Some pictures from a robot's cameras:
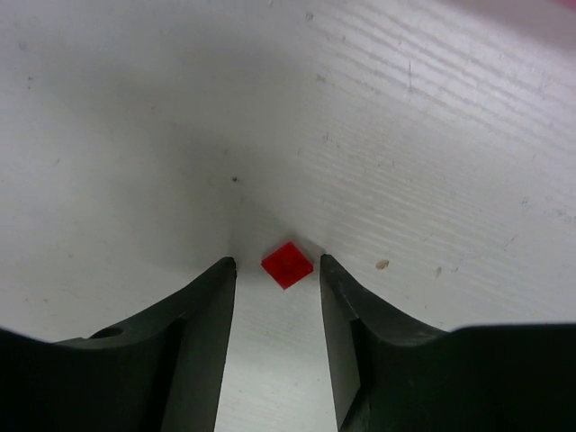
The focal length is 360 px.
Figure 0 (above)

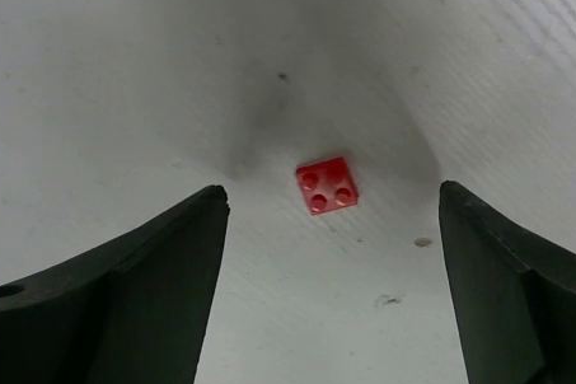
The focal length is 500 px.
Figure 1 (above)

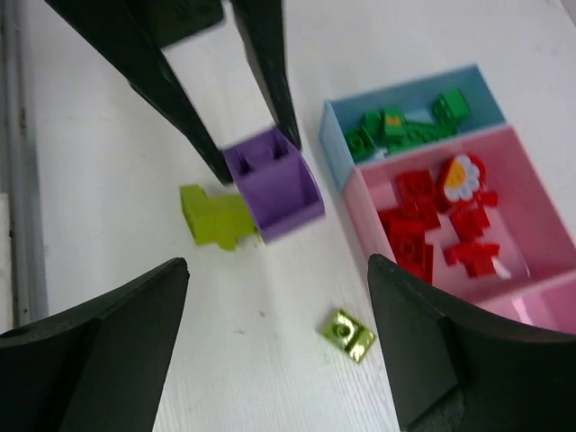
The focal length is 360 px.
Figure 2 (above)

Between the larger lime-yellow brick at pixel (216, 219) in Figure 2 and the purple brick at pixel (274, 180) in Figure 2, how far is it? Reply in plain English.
17.9 centimetres
